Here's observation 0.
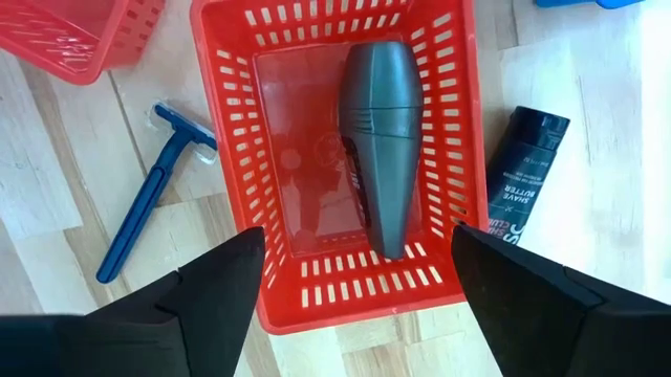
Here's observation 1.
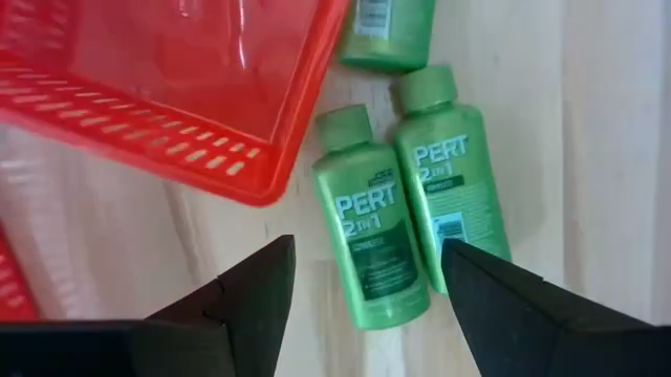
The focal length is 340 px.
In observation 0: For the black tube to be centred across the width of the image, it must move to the left.
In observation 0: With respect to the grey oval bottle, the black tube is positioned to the right in the frame.
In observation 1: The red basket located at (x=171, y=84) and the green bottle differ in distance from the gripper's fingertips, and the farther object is the red basket.
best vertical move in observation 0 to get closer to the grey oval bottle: up
